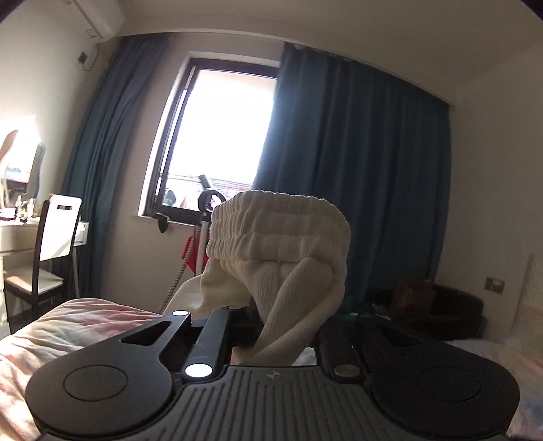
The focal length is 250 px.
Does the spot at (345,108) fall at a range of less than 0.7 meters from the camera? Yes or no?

no

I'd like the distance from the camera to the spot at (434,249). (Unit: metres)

about 1.72 meters

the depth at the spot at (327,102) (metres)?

about 1.64 meters

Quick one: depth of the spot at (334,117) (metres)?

about 1.63 meters

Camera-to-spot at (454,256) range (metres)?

about 1.55 meters

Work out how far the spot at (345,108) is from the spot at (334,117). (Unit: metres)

about 0.12 meters

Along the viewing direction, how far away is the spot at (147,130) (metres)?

about 1.63 meters

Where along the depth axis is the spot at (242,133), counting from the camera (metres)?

about 1.77 meters

